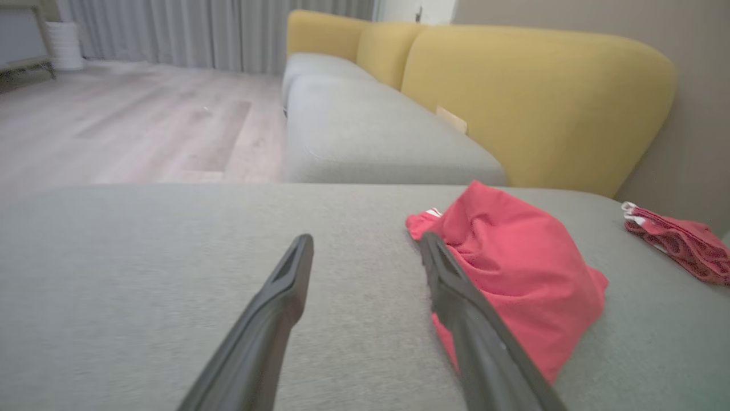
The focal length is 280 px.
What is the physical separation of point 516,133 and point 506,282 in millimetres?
721

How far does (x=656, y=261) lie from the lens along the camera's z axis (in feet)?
1.215

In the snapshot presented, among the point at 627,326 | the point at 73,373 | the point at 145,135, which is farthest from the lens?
the point at 145,135

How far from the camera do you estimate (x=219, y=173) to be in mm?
1172

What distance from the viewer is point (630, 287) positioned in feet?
1.016

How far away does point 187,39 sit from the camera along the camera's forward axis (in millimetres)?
2952

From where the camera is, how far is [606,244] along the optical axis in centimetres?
38.3

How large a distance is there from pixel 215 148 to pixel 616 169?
1566 mm

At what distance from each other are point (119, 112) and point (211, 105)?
1.797 ft

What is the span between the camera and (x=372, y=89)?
48.01 inches

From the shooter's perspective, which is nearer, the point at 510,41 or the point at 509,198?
the point at 509,198

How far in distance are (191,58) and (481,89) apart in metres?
3.458

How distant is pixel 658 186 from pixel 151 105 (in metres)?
2.513

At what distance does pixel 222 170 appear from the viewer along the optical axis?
1.190 metres

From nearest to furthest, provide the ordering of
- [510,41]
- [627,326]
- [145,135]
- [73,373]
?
[73,373] → [627,326] → [510,41] → [145,135]

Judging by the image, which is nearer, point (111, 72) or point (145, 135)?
point (145, 135)

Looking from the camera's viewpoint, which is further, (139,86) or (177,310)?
(139,86)

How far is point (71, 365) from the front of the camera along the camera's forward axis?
0.165 meters

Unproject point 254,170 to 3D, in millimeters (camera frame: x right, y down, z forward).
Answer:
(-497, -212, 1241)

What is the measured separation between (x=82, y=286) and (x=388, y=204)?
1.055ft

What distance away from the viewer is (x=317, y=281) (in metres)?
0.250

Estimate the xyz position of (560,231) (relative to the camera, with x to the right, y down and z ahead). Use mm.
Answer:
(159, 11, 223)

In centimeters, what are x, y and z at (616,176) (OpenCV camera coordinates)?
(68.2, -11.3, 73.0)
